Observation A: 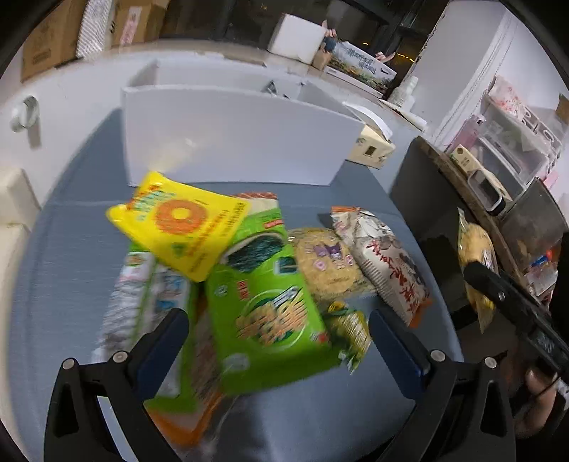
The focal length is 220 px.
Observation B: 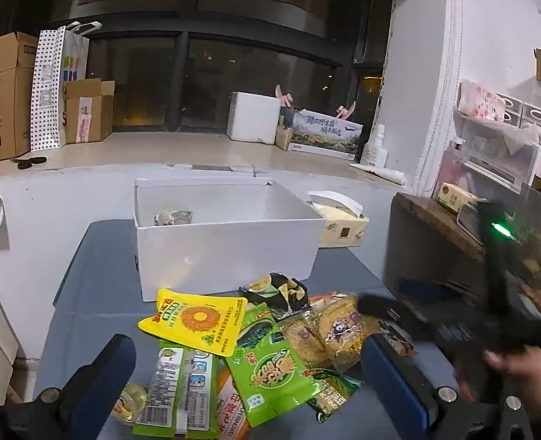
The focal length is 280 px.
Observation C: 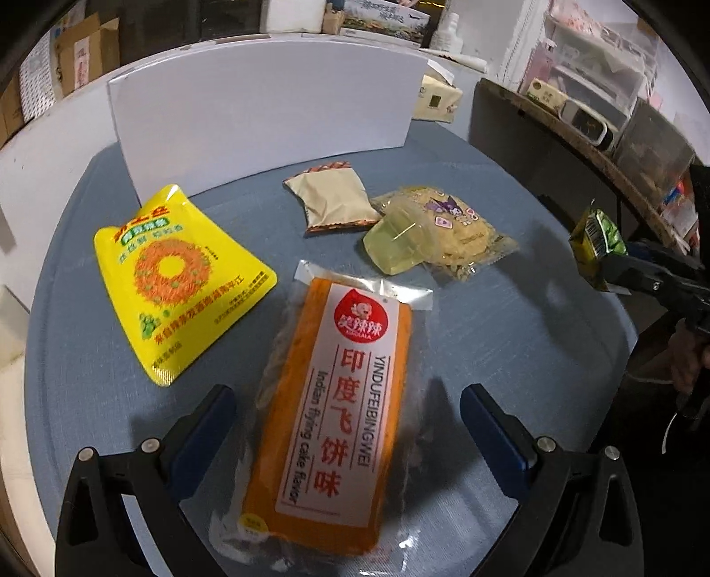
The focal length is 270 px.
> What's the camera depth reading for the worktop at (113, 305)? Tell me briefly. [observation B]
About 32.6 centimeters from the camera.
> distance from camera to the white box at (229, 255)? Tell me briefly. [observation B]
Approximately 37.8 centimeters.
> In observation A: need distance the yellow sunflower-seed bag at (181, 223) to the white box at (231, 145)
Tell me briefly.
Straight line: 10.5 centimeters.
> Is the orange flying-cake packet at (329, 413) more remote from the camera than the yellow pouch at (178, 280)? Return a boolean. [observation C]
false
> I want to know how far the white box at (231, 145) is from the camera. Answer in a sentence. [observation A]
It's 21.5 centimeters away.
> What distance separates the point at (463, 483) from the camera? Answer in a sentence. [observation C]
I'd estimate 10.6 centimeters.
